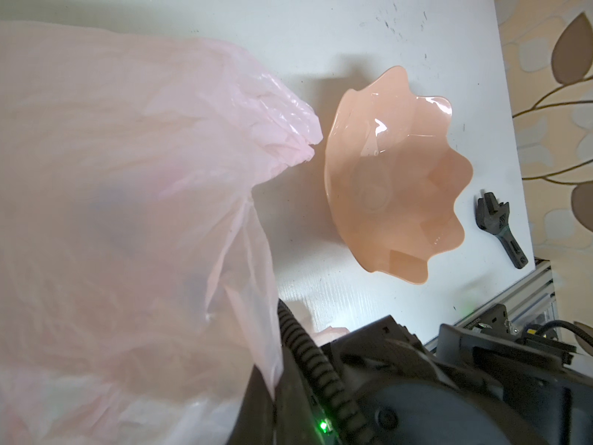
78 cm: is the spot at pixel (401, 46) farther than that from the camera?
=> No.
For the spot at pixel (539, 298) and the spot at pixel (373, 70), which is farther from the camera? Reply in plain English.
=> Comparing how far the spot at pixel (539, 298) and the spot at pixel (373, 70) are from the camera, the farther is the spot at pixel (539, 298).
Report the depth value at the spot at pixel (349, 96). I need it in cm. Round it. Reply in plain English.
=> The depth of the spot at pixel (349, 96) is 29 cm.
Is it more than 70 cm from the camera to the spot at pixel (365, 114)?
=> No.
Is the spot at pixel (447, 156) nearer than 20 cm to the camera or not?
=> No.
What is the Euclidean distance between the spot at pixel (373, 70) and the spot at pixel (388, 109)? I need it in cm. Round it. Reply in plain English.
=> The Euclidean distance from the spot at pixel (373, 70) to the spot at pixel (388, 109) measures 8 cm.
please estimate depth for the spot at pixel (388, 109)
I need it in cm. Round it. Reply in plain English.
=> The range from the camera to the spot at pixel (388, 109) is 36 cm.
